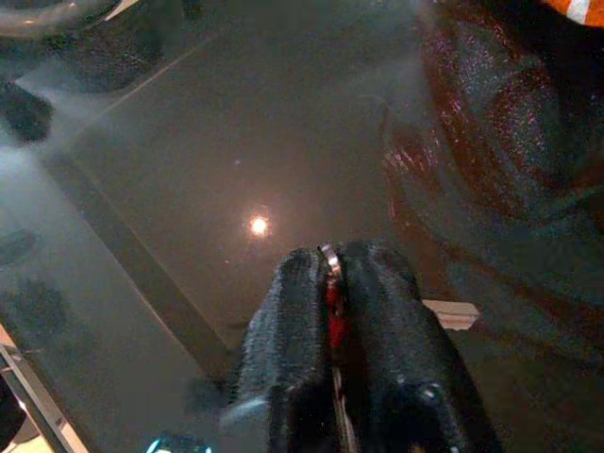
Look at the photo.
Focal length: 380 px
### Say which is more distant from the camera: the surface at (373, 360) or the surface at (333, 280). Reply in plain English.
The surface at (333, 280) is more distant.

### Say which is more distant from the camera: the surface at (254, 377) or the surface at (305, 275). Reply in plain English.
The surface at (305, 275) is more distant.

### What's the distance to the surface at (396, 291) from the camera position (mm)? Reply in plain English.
About 73mm from the camera.

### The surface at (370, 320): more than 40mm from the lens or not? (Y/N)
Y

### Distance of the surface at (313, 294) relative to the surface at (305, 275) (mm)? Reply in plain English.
About 7mm apart.

